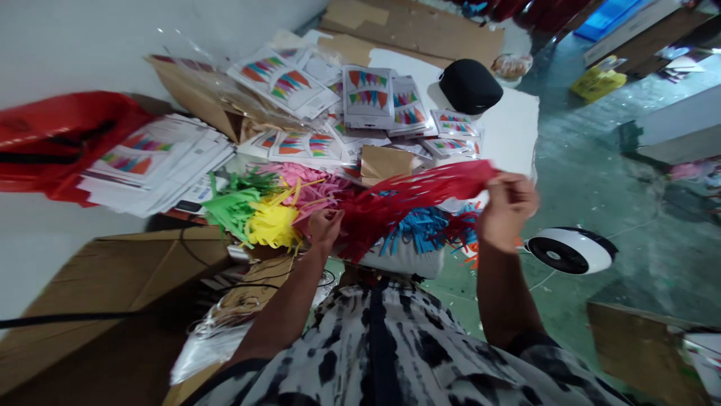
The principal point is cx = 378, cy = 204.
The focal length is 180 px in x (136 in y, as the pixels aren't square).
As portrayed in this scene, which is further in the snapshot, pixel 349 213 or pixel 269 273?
pixel 269 273

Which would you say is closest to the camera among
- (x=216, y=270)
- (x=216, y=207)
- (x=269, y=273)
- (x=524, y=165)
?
(x=216, y=207)

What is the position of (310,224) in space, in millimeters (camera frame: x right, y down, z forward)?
(-160, 63, 415)

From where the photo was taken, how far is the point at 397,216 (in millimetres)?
477

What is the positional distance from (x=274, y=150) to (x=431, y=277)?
2.300 ft

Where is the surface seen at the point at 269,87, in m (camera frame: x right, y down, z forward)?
(-0.286, -0.400, 0.461)

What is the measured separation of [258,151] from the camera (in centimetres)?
54.5

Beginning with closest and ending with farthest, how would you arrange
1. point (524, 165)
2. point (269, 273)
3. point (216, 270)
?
point (269, 273) < point (524, 165) < point (216, 270)

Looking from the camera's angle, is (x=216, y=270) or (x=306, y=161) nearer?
(x=306, y=161)

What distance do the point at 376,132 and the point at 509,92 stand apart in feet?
2.579

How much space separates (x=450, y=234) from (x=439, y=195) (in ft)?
1.138

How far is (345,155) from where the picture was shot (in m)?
0.541

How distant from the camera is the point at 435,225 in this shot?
58.0 centimetres

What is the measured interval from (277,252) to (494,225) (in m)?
0.619

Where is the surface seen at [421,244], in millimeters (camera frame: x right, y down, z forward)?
(137, 172, 572)

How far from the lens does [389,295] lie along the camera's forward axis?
45.1 centimetres

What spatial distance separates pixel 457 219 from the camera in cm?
57.9

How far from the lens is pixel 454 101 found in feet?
2.509

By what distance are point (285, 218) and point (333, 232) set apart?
183 mm

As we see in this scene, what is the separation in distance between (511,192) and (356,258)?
1.466ft

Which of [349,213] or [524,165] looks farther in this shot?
[524,165]

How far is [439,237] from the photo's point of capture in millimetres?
583

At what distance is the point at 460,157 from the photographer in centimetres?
61.4
